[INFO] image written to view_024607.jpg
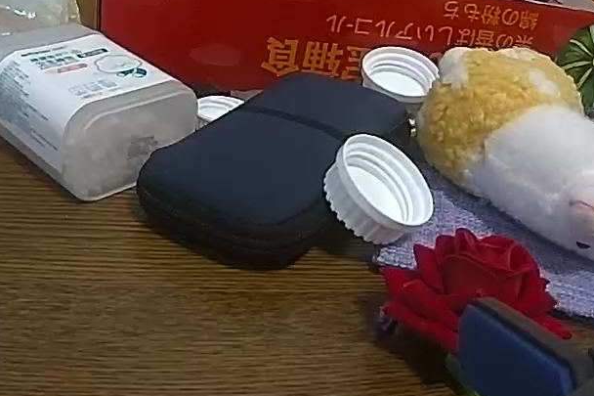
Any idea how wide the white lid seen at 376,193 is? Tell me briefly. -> 0.040 m, roughly.
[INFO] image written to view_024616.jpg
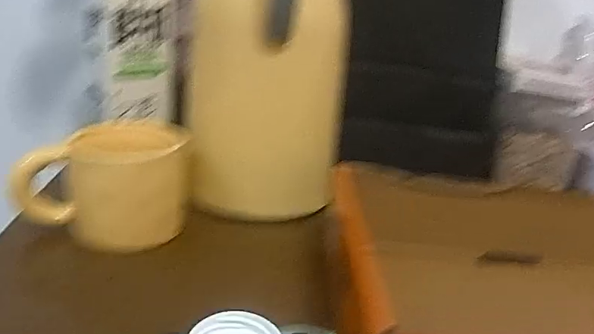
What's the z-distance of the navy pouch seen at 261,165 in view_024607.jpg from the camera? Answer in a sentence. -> It's roughly 0.271 m from the lens.
